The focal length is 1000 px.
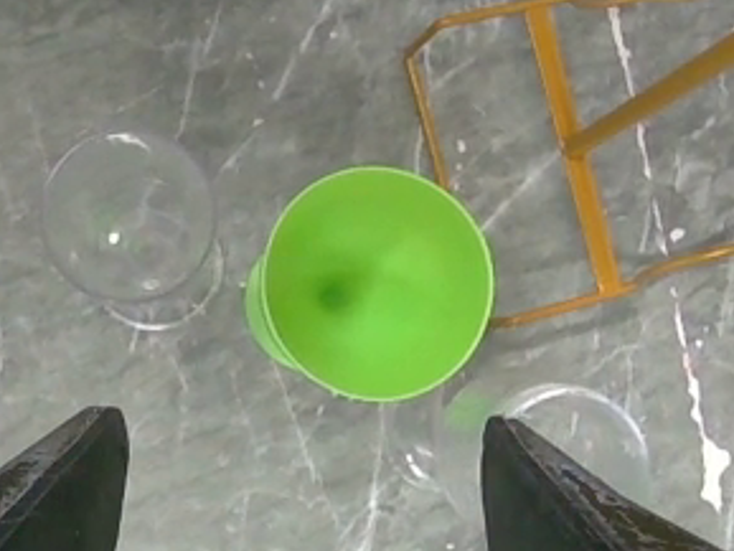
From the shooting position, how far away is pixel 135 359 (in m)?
0.497

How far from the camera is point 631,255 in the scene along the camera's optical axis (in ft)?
1.796

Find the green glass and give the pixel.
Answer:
(377, 285)

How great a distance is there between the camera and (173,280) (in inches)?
11.77

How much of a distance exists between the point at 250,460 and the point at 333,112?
18.5cm

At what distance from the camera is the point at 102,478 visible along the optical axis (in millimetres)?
133

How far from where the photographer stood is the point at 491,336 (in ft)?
1.738

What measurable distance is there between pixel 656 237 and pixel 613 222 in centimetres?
2.6

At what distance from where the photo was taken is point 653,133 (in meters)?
0.554

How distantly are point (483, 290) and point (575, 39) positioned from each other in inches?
9.55

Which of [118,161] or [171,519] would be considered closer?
[118,161]

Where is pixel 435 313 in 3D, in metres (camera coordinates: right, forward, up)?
(0.027, 0.394, -0.015)

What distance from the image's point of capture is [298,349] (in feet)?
1.192

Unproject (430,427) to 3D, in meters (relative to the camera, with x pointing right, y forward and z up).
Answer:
(0.033, 0.521, -0.080)

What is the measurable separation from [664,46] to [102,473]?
1.621 ft

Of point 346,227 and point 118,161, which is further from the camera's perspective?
point 346,227

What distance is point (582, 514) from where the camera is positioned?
0.354 feet

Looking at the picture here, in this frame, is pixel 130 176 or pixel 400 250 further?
pixel 400 250
